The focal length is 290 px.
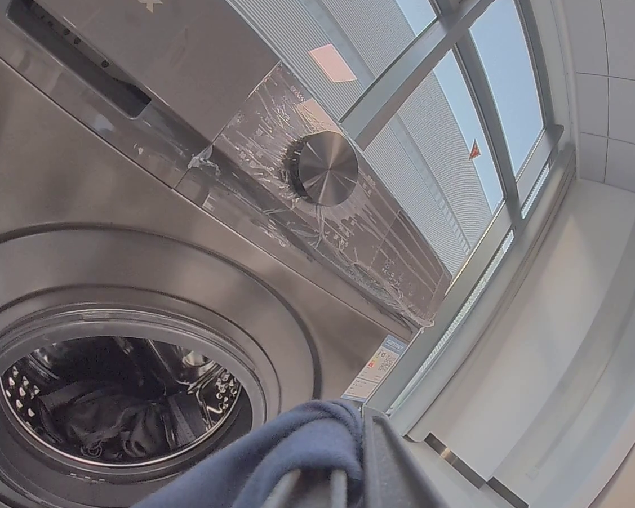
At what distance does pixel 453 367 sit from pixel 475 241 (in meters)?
0.971

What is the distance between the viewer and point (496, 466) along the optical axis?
168.3cm

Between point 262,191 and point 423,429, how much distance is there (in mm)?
2408

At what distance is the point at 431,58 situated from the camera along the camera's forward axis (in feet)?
3.268

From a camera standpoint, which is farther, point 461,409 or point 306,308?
point 461,409

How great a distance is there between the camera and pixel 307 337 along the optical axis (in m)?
0.300

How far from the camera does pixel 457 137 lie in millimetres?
1443

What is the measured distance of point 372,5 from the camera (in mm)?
935

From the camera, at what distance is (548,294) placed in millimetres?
1987

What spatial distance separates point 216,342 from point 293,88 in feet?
0.710

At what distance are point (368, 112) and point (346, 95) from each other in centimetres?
13.9

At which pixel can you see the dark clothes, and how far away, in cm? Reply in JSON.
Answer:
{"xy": [107, 412], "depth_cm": 34.3}

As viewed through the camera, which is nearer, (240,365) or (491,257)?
(240,365)

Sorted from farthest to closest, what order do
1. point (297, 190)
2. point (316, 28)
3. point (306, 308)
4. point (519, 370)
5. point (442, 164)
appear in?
point (519, 370) > point (442, 164) > point (316, 28) > point (306, 308) > point (297, 190)

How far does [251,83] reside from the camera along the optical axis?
18.0cm

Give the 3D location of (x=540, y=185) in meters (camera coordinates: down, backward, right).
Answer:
(-0.616, -2.090, 1.938)

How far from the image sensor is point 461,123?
141.9 cm

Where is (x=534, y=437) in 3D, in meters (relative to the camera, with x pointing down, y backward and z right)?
(1.504, -1.719, 1.718)
